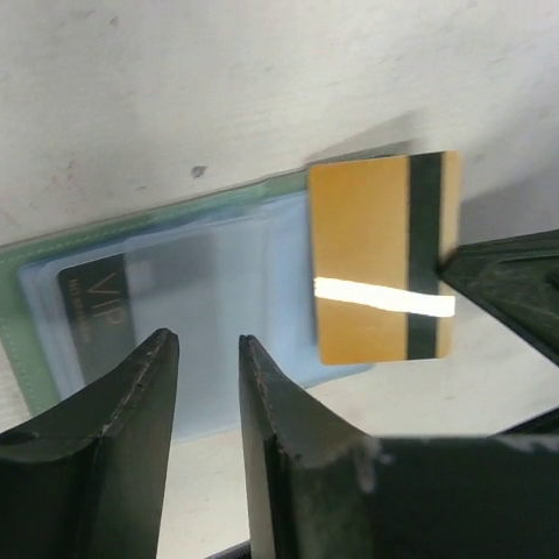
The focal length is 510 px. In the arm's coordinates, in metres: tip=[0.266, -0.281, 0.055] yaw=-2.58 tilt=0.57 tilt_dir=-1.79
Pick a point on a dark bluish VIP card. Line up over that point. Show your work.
Dark bluish VIP card: pixel (93, 285)
Where the gripper would land: (161, 279)
Gap right in the image ≈ -0.024 m
Gap up in the image ≈ 0.003 m
Image right, in the arm's axes = (cos(yaw), sin(yaw)) = (cos(-2.58), sin(-2.58)) = (-0.846, -0.533)
Image up, in the arm's axes = (-sin(yaw), cos(yaw)) = (0.533, -0.846)
Move = gap right × image right + gap up × image up = -0.024 × (-0.846, -0.533) + 0.003 × (0.533, -0.846) = (0.022, 0.010) m
New position = tip + move = (0.266, -0.281) + (0.022, 0.010) = (0.288, -0.271) m
Distance to move = √(0.022² + 0.010²) = 0.024 m
Already lined up (within 0.02 m)? 0.024 ≥ 0.02, so no
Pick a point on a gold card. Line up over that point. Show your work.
Gold card: pixel (384, 200)
Where the gripper would land: (161, 279)
Gap right in the image ≈ 0.083 m
Gap up in the image ≈ 0.025 m
Image right, in the arm's axes = (cos(yaw), sin(yaw)) = (cos(-2.58), sin(-2.58)) = (-0.846, -0.533)
Image up, in the arm's axes = (-sin(yaw), cos(yaw)) = (0.533, -0.846)
Move = gap right × image right + gap up × image up = 0.083 × (-0.846, -0.533) + 0.025 × (0.533, -0.846) = (-0.057, -0.065) m
New position = tip + move = (0.266, -0.281) + (-0.057, -0.065) = (0.209, -0.346) m
Distance to move = √((-0.057)² + (-0.065)²) = 0.086 m
Already lined up (within 0.02 m)? 0.086 ≥ 0.02, so no
